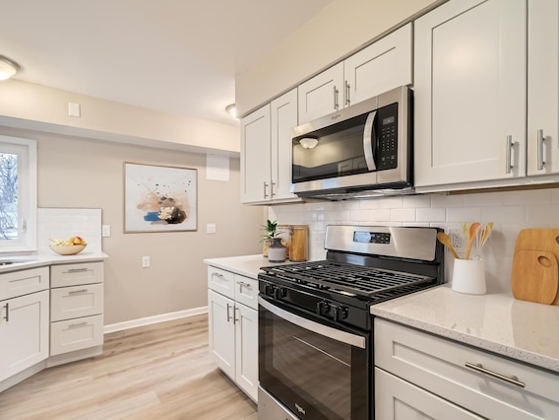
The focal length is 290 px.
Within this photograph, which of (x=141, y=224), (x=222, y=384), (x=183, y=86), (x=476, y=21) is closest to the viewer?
(x=476, y=21)

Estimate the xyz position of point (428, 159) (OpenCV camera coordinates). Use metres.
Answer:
(0.66, -0.22, 1.28)

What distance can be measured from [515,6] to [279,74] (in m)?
1.33

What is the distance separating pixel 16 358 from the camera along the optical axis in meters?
2.02

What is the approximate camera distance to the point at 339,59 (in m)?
1.64

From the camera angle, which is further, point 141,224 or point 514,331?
point 141,224

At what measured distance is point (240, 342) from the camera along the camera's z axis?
1889mm

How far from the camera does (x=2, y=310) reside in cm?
194

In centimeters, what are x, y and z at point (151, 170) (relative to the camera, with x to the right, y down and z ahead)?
(-155, -48, 339)

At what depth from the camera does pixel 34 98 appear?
2.48m

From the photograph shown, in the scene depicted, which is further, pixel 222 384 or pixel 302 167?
pixel 222 384

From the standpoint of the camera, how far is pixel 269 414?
157 centimetres

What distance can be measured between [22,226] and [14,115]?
3.40 ft

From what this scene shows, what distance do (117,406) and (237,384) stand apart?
0.80 m

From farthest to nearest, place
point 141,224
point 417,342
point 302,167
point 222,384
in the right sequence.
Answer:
point 141,224
point 222,384
point 302,167
point 417,342

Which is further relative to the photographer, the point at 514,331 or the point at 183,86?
the point at 183,86

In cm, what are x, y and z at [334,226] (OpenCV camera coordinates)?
(37, 11, 195)

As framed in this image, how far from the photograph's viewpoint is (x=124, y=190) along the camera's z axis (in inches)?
127

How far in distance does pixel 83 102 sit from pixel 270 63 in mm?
1913

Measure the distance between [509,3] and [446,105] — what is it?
0.37 m

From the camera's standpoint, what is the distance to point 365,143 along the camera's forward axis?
4.59 feet

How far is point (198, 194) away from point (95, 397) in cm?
234

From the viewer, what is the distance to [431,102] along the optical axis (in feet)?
4.15
